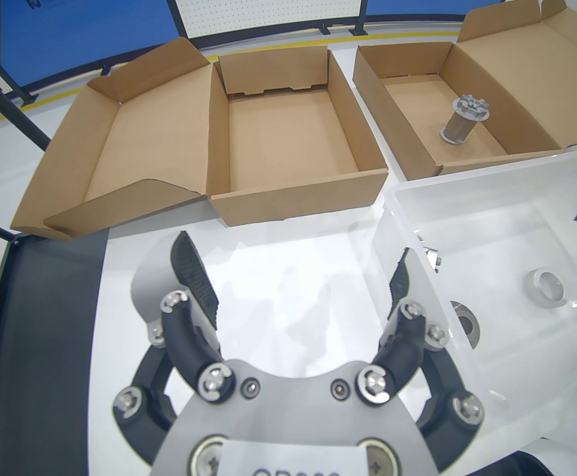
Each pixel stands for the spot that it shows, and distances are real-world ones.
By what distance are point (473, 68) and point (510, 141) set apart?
16.1 cm

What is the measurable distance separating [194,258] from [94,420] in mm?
262

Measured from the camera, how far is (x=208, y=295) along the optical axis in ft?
0.356

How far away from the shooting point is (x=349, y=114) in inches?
13.14

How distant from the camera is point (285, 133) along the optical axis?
0.368 metres

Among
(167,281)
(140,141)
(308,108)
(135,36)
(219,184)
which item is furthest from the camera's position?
(135,36)

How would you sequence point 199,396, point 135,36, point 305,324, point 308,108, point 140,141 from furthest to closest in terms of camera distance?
point 135,36 > point 308,108 > point 140,141 > point 305,324 > point 199,396

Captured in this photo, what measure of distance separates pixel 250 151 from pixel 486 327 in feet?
1.289

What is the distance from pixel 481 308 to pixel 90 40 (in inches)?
49.22

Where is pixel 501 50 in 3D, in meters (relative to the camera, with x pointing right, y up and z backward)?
(0.413, 0.358, -0.347)

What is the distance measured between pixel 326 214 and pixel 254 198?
4.19 inches

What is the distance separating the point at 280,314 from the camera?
0.247 m

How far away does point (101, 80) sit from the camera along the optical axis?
0.358 metres

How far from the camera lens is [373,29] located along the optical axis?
2.002ft

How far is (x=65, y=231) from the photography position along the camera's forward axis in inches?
9.92

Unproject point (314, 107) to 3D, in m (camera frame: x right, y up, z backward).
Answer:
(0.059, 0.244, -0.395)

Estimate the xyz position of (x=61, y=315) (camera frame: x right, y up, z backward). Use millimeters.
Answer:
(-286, -98, -259)

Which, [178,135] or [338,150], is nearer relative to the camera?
[178,135]

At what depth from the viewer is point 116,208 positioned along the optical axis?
235mm

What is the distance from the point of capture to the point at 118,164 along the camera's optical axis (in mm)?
316

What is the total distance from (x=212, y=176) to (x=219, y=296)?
14.8 centimetres

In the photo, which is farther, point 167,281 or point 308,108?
point 308,108

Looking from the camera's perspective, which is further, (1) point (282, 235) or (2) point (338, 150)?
(2) point (338, 150)
